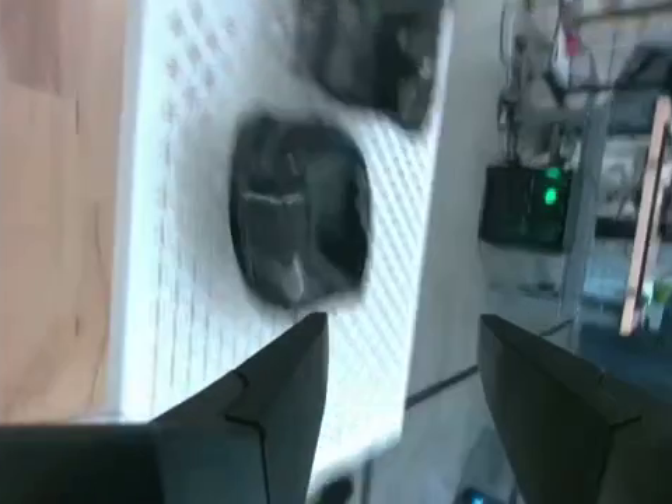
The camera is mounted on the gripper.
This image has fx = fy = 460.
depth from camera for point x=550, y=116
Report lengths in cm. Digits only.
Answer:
275.1
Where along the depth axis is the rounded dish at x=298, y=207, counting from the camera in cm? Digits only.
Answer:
22.5
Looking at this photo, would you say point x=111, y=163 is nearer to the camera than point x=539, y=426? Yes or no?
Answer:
No.
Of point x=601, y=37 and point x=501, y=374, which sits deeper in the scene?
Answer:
point x=601, y=37
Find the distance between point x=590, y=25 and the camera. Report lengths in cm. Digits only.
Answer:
305.1
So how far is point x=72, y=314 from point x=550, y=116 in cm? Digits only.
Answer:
300.6
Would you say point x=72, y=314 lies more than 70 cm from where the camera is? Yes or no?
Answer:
No.
